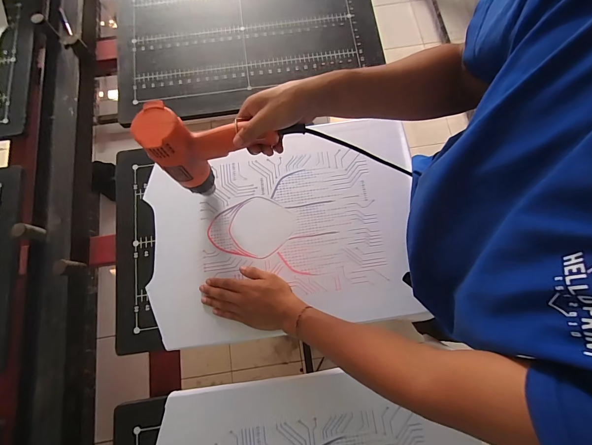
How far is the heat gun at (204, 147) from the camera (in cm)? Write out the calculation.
Edges: (139, 112), (276, 145)
Actual span: about 21.6 cm
Span in pixels = sqrt((276 - 139)^2 + (145 - 112)^2) = 141 px
Focal length: about 310 px
Depth = focal length * actual span / span in pixels = 310 * 21.6 / 141 = 47.5 cm
